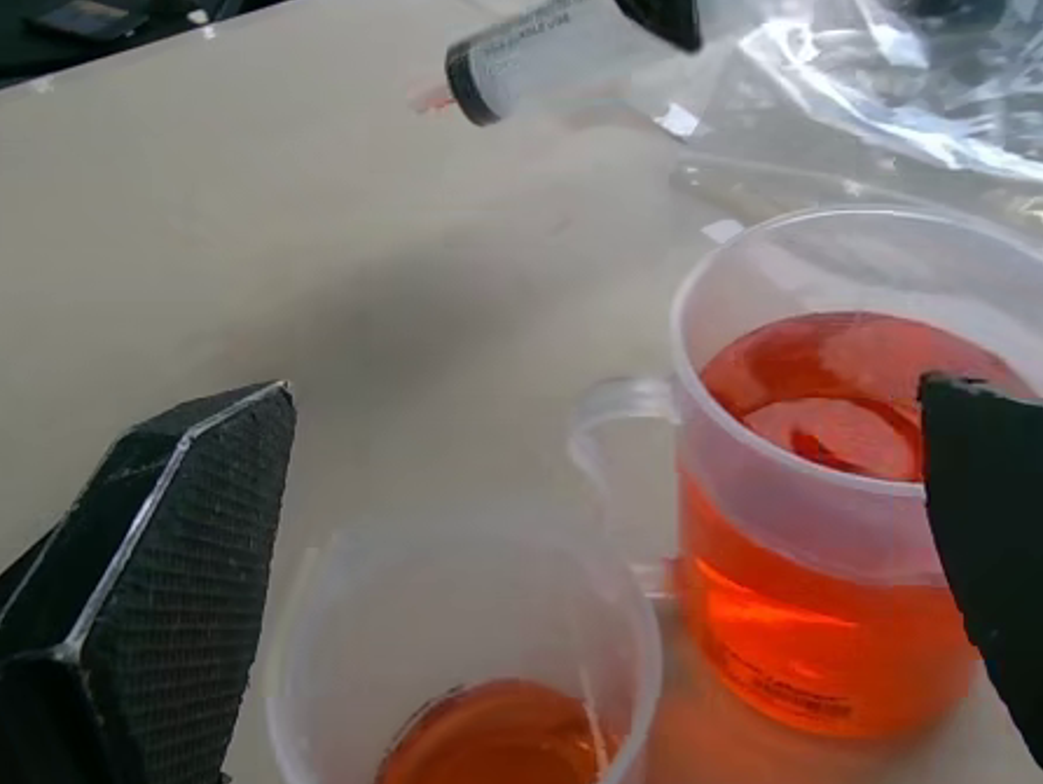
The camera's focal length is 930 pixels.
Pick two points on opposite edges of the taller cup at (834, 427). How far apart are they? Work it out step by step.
Physical size ≈ 12.4 cm
Edges: (712, 663), (944, 217)
Size in pixels = √((944 − 712)² + (663 − 217)²) = 503 px
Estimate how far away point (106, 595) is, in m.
0.062
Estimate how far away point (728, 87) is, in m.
0.448
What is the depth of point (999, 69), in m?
0.406
